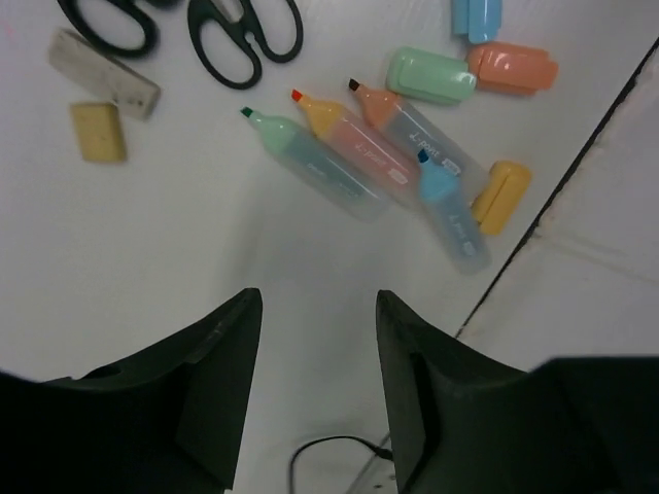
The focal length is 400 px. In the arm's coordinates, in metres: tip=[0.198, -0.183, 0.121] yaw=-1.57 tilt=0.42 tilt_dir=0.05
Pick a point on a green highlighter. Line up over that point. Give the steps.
Green highlighter: pixel (419, 74)
Spot straight below the gripper: (327, 193)
Gap right in the image ≈ 0.050 m
Gap up in the image ≈ 0.071 m
Image right, in the arm's axes = (cos(yaw), sin(yaw)) = (cos(-1.57), sin(-1.57)) = (0.001, -1.000)
Image up, in the arm's axes = (-sin(yaw), cos(yaw)) = (1.000, 0.001)
Move = gap right * image right + gap up * image up = 0.050 * (0.001, -1.000) + 0.071 * (1.000, 0.001) = (0.071, -0.050) m
New position = tip + move = (0.198, -0.183) + (0.071, -0.050) = (0.269, -0.233) m
Length of the move = sqrt(0.071^2 + (-0.050)^2) = 0.087 m
Lined up to begin with (within 0.02 m)? 0.087 >= 0.02, so no
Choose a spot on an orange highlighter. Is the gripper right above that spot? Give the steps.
Orange highlighter: pixel (335, 124)
Spot straight below the gripper: (327, 193)
Gap right in the image ≈ 0.006 m
Gap up in the image ≈ 0.045 m
Image right, in the arm's axes = (cos(yaw), sin(yaw)) = (cos(-1.57), sin(-1.57)) = (0.001, -1.000)
Image up, in the arm's axes = (-sin(yaw), cos(yaw)) = (1.000, 0.001)
Move = gap right * image right + gap up * image up = 0.006 * (0.001, -1.000) + 0.045 * (1.000, 0.001) = (0.045, -0.006) m
New position = tip + move = (0.198, -0.183) + (0.045, -0.006) = (0.243, -0.189) m
Length of the move = sqrt(0.045^2 + (-0.006)^2) = 0.045 m
Lined up (within 0.02 m)? 0.045 >= 0.02, so no
